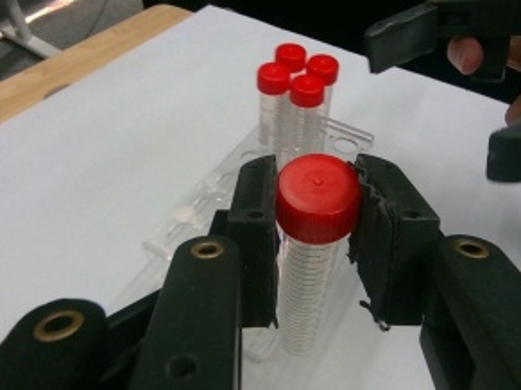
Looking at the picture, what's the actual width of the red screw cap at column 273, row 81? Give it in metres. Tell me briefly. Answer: Roughly 0.019 m.
